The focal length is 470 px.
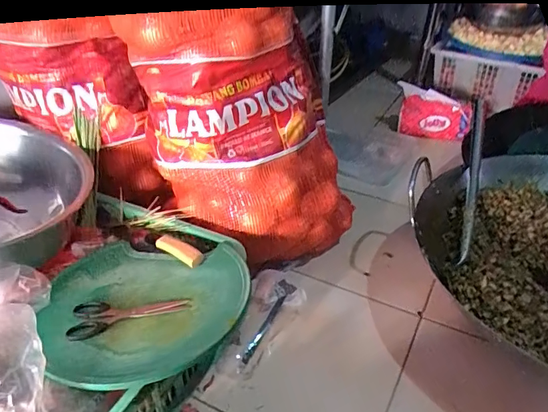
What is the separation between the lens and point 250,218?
0.747 m

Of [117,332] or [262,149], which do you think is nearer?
[117,332]

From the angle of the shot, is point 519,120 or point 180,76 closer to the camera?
point 180,76

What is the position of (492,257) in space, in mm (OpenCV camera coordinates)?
(343, 81, 729)

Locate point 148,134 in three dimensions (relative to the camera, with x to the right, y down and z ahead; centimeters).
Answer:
(-21.2, -12.0, 78.4)

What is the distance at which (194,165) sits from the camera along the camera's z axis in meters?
0.744

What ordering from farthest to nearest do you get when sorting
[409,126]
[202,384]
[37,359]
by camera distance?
[409,126], [202,384], [37,359]

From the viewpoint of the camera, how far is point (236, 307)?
1.908 feet

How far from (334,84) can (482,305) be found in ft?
3.062

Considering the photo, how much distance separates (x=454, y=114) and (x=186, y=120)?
2.592 feet

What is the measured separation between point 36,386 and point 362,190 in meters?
0.796

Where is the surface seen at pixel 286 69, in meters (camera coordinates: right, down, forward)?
(0.019, -0.208, 0.711)

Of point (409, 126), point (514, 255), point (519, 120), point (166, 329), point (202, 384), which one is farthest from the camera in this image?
point (409, 126)

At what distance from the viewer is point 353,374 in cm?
68.9

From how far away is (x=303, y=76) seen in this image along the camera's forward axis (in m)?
0.739

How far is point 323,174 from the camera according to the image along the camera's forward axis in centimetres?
79.0

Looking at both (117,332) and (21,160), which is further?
(21,160)

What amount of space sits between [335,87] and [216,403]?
1.047m

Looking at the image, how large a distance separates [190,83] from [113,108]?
15.5cm

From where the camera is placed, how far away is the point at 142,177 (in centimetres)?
84.4

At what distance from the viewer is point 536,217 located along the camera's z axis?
802 millimetres

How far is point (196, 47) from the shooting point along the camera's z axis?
60.3cm

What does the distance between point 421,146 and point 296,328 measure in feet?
2.140
